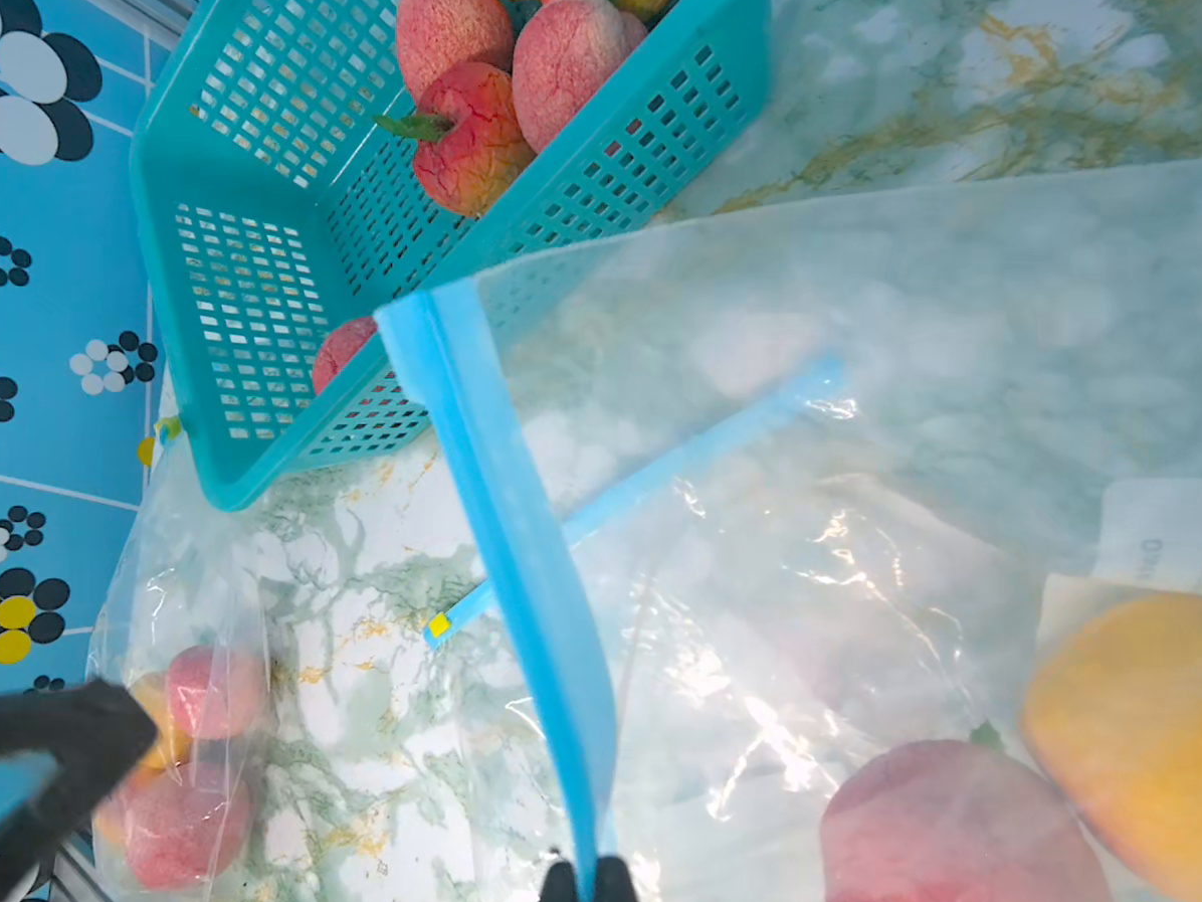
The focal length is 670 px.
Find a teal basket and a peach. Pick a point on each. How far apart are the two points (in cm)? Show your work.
Teal basket: at (290, 220), depth ≈ 47.4 cm
Peach: at (451, 19), depth ≈ 33.9 cm
Gap in the image plane ≈ 14.0 cm
Depth gap = 47.4 − 33.9 = 13.5 cm
Straight-line distance = √(gap in the image plane² + depth gap²) = √(14.0² + 13.5²) = 19.4 cm
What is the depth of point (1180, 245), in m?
0.221
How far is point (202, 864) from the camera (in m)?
0.418
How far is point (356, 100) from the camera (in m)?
0.441
